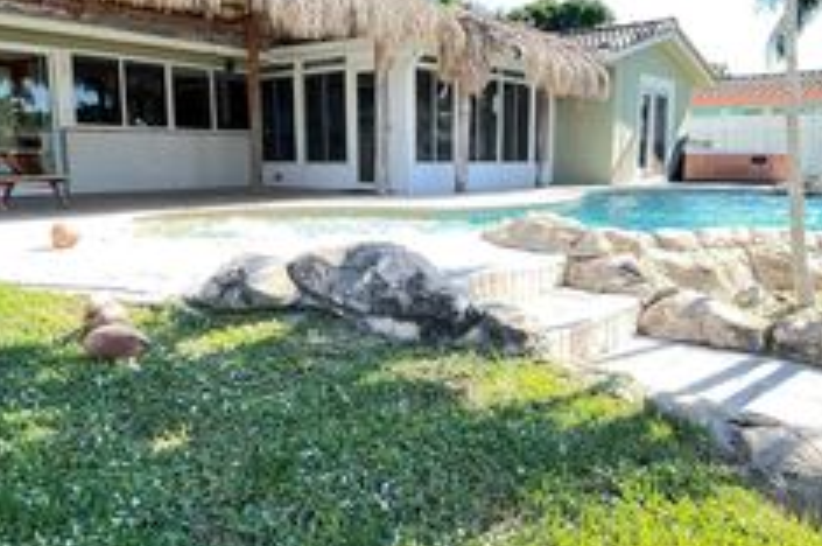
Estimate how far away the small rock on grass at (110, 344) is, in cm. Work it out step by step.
Edge pixels: (81, 346), (147, 340)
Physical size ≈ 32.1 cm
Apparent size = √((147 - 81)² + (346 - 340)²) = 66 px
Focal length ≈ 730 px
Distance from the camera = focal length × physical size / apparent size = 730 × 32.1 / 66 = 355.0 cm
